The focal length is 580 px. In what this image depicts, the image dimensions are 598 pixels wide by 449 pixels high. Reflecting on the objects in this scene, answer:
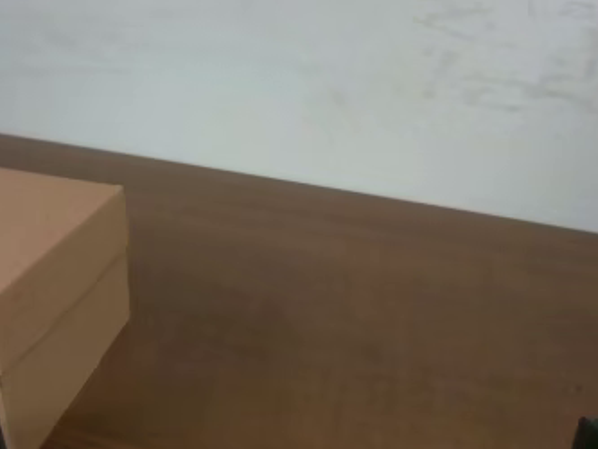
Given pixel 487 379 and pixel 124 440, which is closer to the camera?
pixel 124 440

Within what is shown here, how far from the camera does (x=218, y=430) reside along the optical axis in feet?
1.053

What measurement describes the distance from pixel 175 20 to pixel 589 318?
0.477 metres

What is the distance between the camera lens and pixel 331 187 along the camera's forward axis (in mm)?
642

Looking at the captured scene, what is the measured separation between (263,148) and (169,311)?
275 mm

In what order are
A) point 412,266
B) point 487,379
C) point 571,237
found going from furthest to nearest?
point 571,237
point 412,266
point 487,379

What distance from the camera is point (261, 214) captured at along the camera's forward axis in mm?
565

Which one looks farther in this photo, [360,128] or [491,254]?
[360,128]

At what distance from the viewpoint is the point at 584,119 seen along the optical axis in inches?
22.23

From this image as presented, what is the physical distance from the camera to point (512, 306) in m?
0.464

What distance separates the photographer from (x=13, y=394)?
264 mm

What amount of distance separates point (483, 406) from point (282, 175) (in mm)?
359

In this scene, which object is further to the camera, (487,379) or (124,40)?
(124,40)

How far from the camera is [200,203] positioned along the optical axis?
573 mm

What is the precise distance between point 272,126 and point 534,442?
406 millimetres

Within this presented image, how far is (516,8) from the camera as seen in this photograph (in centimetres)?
53.7

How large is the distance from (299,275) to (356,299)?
0.173 ft

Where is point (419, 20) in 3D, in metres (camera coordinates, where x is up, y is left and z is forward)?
(0.194, -0.114, 0.557)

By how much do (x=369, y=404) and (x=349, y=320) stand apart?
8.4 cm

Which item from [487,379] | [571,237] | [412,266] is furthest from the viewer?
[571,237]

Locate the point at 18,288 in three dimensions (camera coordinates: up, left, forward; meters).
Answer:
(-0.028, 0.124, 0.255)

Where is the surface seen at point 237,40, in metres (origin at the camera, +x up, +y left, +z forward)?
(0.188, 0.063, 0.596)

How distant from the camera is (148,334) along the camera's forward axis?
1.272 feet
